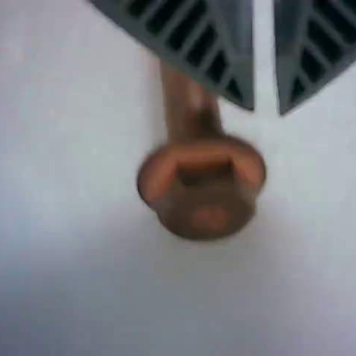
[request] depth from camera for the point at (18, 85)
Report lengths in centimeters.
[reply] Looking through the camera, the point at (18, 85) is about 15.6 centimeters away.
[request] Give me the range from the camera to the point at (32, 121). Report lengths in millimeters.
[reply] From where the picture was taken, the point at (32, 121) is about 163 millimeters away.
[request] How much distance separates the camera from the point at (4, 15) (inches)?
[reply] The point at (4, 15) has a depth from the camera of 5.6 inches.
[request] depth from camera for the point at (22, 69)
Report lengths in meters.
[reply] From the viewpoint of this photo, the point at (22, 69) is 0.152 meters away.
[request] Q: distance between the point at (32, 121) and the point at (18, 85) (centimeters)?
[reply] Between the point at (32, 121) and the point at (18, 85), the distance is 1.8 centimeters.
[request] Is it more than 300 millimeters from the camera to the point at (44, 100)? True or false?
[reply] false
